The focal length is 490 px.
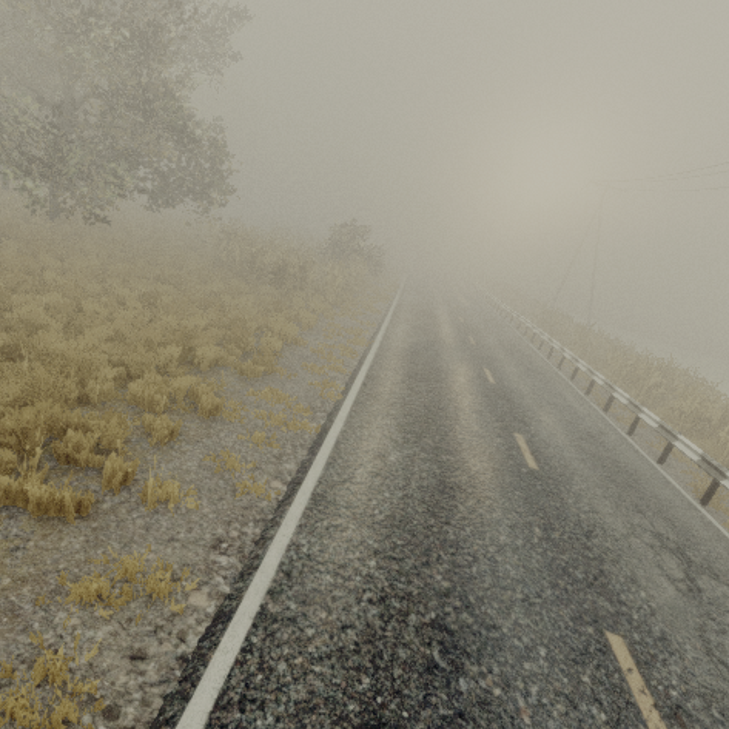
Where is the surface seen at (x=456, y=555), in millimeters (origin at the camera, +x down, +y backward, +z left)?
(2287, -5883, -1074)

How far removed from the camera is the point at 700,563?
7825 mm

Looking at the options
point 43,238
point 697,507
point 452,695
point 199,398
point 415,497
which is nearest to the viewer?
point 452,695

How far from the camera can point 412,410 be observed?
10562mm

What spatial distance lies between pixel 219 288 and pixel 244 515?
12.5 m

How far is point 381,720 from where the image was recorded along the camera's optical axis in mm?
3548

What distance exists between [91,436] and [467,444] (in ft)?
21.3

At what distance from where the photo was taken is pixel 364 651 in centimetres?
411

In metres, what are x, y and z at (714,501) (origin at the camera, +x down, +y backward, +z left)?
(2.96, -11.18, -7.35)

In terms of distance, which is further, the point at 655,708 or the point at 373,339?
the point at 373,339

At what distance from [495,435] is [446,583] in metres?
5.55

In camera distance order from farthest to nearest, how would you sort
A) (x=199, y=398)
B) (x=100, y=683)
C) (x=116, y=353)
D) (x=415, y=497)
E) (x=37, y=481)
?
1. (x=116, y=353)
2. (x=199, y=398)
3. (x=415, y=497)
4. (x=37, y=481)
5. (x=100, y=683)

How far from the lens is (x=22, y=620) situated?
11.5 ft

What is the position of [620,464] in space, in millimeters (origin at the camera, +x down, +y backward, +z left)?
(2235, -11332, -5520)

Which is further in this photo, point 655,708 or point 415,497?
point 415,497

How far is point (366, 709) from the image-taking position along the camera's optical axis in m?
3.59

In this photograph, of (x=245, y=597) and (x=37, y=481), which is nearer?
(x=245, y=597)

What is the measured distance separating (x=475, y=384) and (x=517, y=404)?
50.8 inches

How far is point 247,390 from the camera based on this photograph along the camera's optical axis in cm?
946

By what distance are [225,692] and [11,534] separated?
2627 mm

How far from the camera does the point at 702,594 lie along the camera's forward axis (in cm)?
689
